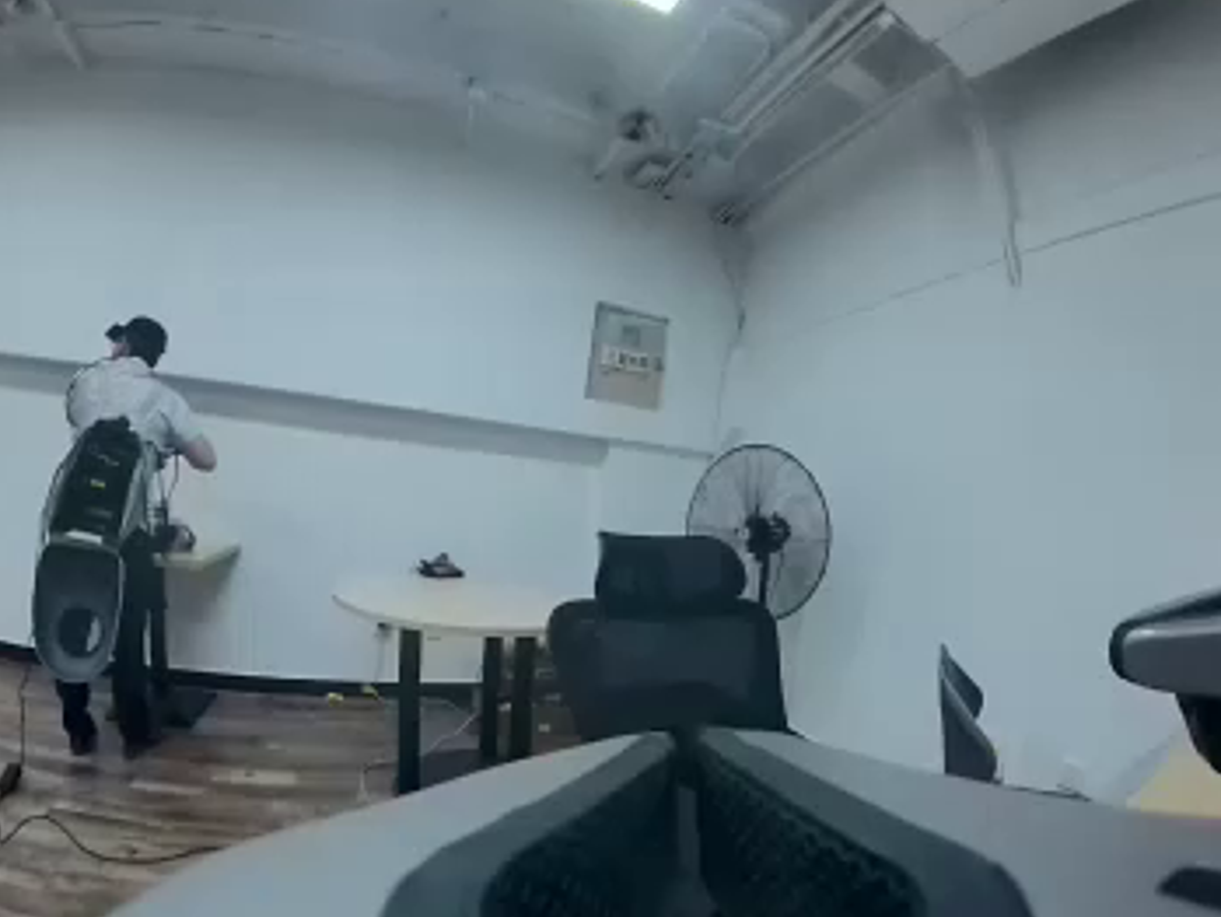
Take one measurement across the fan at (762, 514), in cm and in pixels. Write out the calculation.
Real size: about 69.8 cm
Edges: (712, 466), (823, 573)
Apparent size = sqrt((823 - 712)^2 + (573 - 466)^2) = 154 px
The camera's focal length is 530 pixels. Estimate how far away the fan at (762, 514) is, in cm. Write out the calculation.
Depth = focal length * real size / apparent size = 530 * 69.8 / 154 = 240.2 cm
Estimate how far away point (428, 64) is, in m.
2.011
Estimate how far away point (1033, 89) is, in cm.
156.3
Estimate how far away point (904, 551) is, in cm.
199.7
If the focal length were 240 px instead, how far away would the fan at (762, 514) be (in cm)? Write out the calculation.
Depth = focal length * real size / apparent size = 240 * 69.8 / 154 = 108.8 cm
